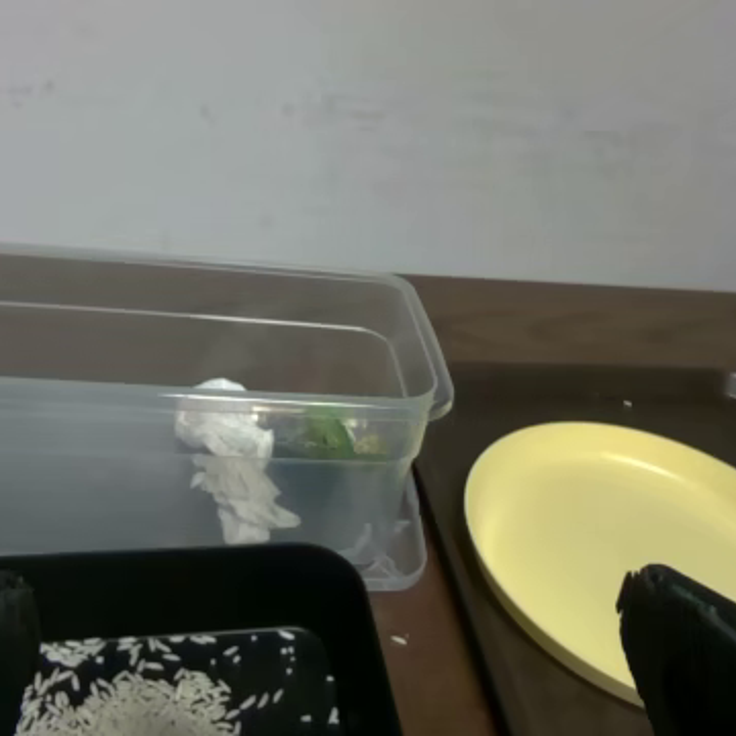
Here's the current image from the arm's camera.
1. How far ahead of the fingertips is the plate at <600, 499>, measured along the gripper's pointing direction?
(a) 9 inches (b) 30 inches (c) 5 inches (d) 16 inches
a
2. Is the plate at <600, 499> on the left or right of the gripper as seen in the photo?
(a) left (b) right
b
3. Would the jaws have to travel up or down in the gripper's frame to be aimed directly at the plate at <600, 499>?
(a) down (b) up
a
